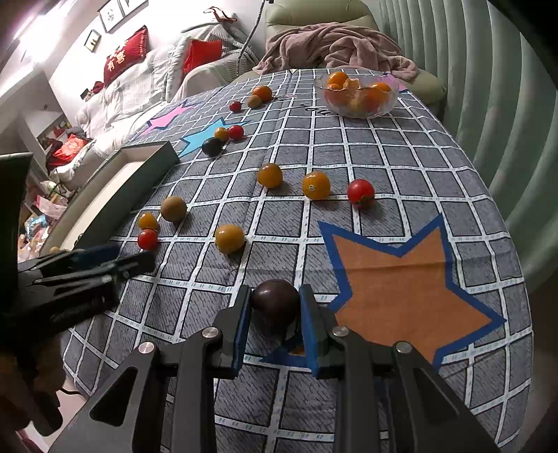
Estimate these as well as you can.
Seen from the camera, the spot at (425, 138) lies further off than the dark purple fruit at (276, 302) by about 8.7 cm.
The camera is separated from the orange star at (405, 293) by 11.3 cm.
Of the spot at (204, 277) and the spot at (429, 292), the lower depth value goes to the spot at (429, 292).
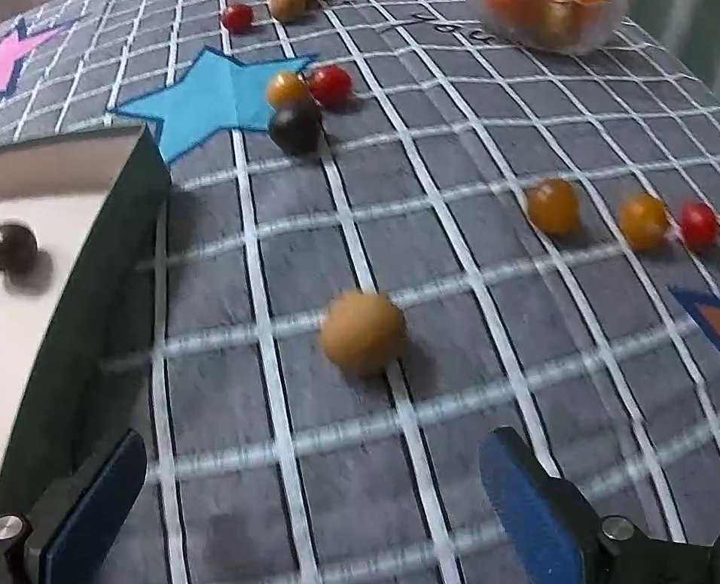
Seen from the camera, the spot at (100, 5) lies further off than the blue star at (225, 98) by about 12.9 cm.
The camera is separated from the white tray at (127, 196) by 16.4 cm.
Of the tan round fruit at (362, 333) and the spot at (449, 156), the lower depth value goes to the tan round fruit at (362, 333).
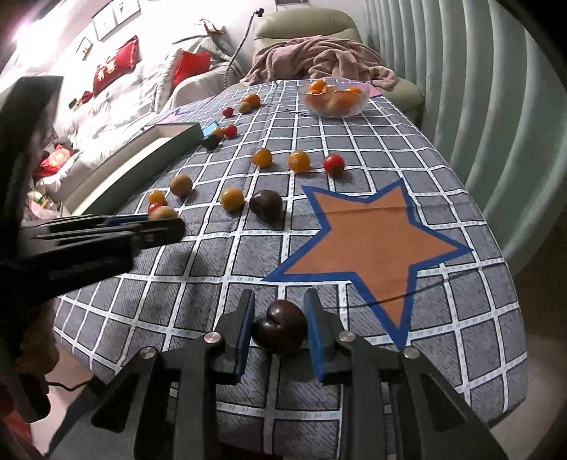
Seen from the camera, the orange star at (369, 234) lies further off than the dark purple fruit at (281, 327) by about 5.7 cm.
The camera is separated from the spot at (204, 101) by 58.7 cm.
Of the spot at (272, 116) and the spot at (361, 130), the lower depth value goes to the spot at (361, 130).
